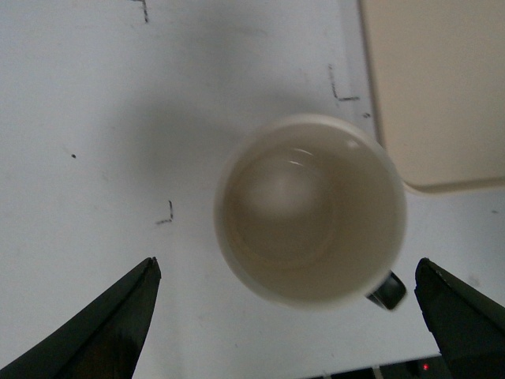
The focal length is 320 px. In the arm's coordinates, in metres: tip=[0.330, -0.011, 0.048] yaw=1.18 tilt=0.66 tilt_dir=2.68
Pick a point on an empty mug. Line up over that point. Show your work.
Empty mug: pixel (309, 208)
Where the gripper would land: (251, 247)
Error right in the picture ≈ 0.044 m
Error up in the picture ≈ 0.030 m
Picture right, in the arm's axes = (cos(yaw), sin(yaw)) = (cos(1.18), sin(1.18)) = (0.381, 0.925)
Picture up, in the arm's axes = (-sin(yaw), cos(yaw)) = (-0.925, 0.381)
Move = error right × picture right + error up × picture up = 0.044 × (0.381, 0.925) + 0.030 × (-0.925, 0.381) = (-0.011, 0.052) m
Target = tip + move = (0.330, -0.011) + (-0.011, 0.052) = (0.319, 0.041) m
Length of the move = √((-0.011)² + 0.052²) = 0.053 m
Lined up to begin with (within 0.02 m)? 0.053 ≥ 0.02, so no
